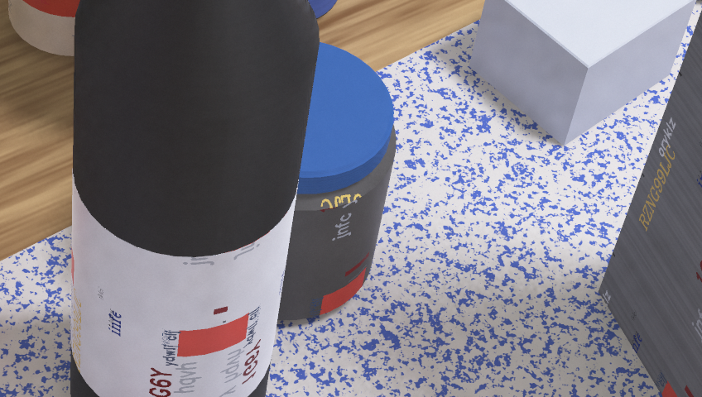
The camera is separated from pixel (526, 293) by 92.2 centimeters.
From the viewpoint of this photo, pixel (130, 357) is 77.3 centimeters away.
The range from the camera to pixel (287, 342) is 88.7 centimeters.
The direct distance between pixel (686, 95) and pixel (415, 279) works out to 17.9 centimeters.
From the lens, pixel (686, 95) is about 80.6 centimeters away.
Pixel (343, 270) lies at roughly 87.3 centimeters from the camera.
